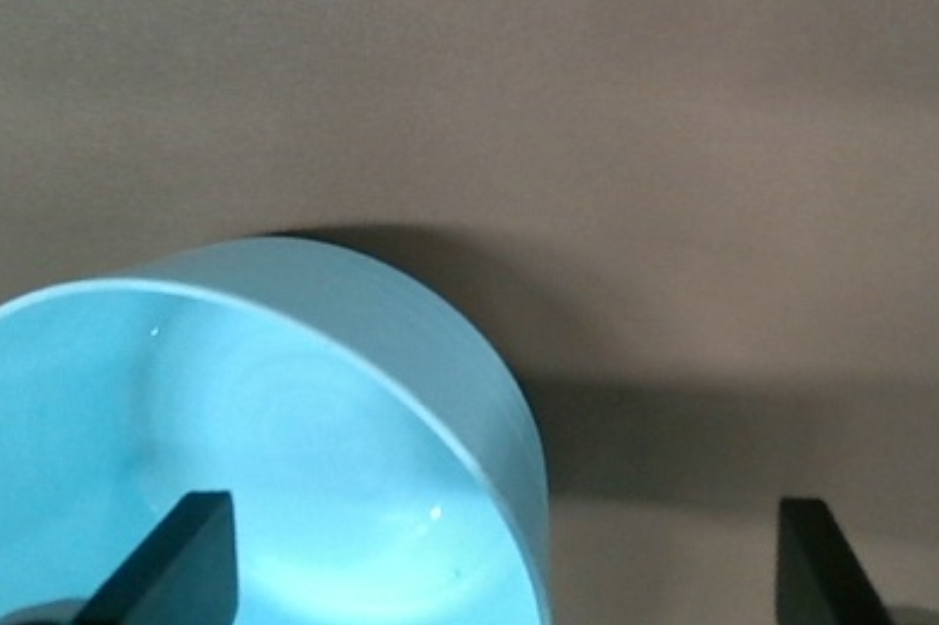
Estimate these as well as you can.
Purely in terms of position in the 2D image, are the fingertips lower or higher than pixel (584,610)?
higher
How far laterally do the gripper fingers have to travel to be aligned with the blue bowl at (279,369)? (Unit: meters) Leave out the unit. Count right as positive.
-0.050
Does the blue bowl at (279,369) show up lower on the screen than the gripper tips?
no
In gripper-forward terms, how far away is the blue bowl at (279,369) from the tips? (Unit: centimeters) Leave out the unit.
2.9
